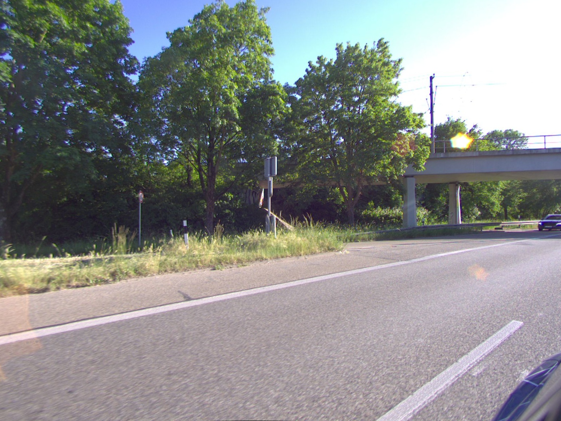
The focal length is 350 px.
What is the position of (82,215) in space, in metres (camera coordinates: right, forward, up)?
(-13.72, 23.16, -0.36)

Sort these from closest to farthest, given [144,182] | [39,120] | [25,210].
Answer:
[39,120]
[25,210]
[144,182]

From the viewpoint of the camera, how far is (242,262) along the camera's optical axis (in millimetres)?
9298

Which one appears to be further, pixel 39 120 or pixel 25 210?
pixel 25 210

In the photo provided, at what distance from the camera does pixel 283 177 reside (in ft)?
92.3

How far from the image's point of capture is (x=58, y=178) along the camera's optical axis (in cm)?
1990

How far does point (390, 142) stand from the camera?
78.8ft

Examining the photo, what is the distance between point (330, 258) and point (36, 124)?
49.6 ft

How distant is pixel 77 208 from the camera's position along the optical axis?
22604 millimetres

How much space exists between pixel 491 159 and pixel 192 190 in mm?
24366

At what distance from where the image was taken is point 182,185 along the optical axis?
92.4 feet

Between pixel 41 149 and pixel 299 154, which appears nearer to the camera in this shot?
pixel 41 149

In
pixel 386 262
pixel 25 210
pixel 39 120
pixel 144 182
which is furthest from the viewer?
pixel 144 182

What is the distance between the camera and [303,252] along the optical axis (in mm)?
11063

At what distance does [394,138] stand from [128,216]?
19.5 metres

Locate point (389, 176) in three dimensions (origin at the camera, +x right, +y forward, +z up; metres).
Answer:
(8.32, 27.59, 2.49)

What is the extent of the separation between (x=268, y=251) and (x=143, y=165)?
18346 millimetres

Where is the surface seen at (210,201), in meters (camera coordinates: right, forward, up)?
(-4.55, 22.14, 0.57)

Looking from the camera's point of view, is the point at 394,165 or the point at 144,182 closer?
the point at 394,165

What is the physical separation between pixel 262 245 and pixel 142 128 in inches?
431

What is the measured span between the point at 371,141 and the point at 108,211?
64.2 feet

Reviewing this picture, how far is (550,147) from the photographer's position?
1143 inches

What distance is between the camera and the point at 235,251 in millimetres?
9660
